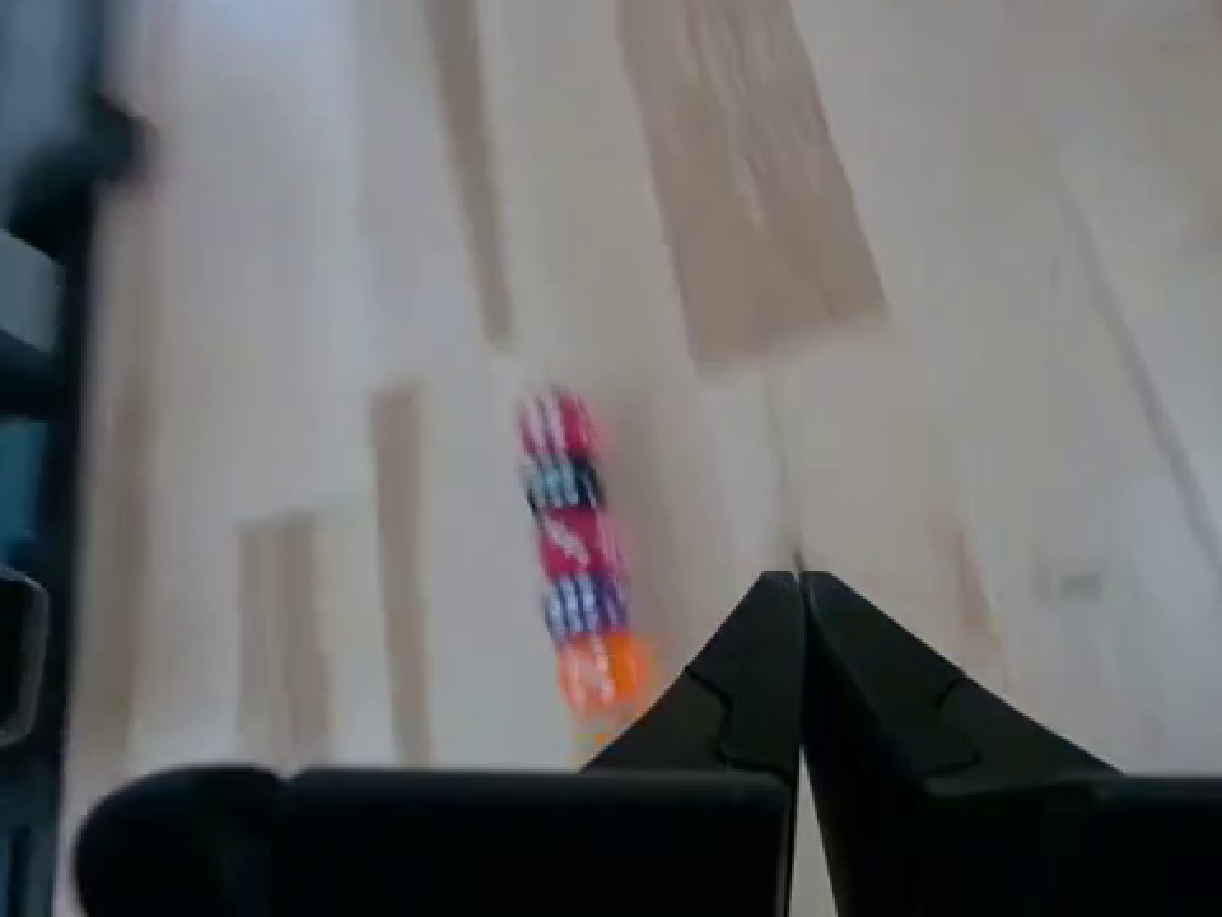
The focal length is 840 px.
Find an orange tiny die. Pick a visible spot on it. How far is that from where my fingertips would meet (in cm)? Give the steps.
Where the fingertips would meet: at (807, 606), depth ≈ 10.9 cm
Orange tiny die: at (602, 658), depth ≈ 16.7 cm
Forward = object depth - fingertip depth = 16.7 - 10.9 = 5.8 cm
Right of the fingertips ≈ -3.5 cm
Down from the fingertips ≈ 2.0 cm
Distance = sqrt(forward^2 + right^2 + down^2) = sqrt(5.8^2 + (-3.5)^2 + 2.0^2) = 7.1 cm
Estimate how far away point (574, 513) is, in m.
0.179
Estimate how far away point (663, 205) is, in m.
0.212
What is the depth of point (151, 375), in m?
0.250
